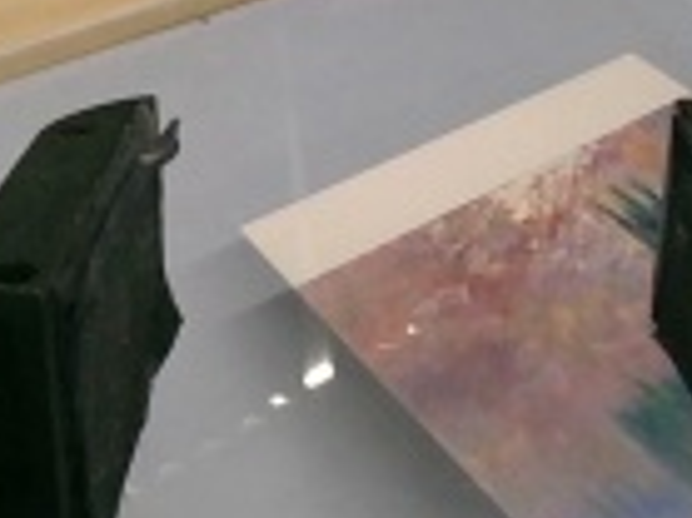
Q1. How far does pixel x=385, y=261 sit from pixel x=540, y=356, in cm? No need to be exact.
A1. 4 cm or so.

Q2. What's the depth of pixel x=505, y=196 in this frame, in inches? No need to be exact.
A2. Approximately 10 in.

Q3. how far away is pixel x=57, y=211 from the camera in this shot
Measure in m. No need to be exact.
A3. 0.09 m from the camera.

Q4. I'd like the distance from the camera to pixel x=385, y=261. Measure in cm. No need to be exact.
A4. Maybe 24 cm.

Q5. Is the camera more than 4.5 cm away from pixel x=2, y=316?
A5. yes

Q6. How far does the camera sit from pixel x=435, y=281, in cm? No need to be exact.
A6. The depth is 23 cm.

